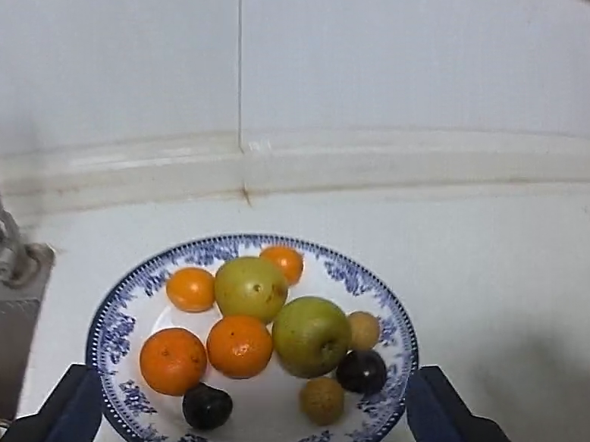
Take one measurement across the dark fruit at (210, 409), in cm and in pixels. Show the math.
Actual size ≈ 2.8 cm
Edge pixels: (182, 400), (229, 416)
Size in the image = sqrt((229 - 182)^2 + (416 - 400)^2) = 50 px
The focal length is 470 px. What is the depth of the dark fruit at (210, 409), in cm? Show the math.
Depth = focal length * actual size / size in the image = 470 * 2.8 / 50 = 26.3 cm
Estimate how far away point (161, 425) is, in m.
0.250
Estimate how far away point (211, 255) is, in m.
0.374
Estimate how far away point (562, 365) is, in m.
0.291
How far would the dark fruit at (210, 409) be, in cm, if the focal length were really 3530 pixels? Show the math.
Depth = focal length * actual size / size in the image = 3530 * 2.8 / 50 = 197.7 cm
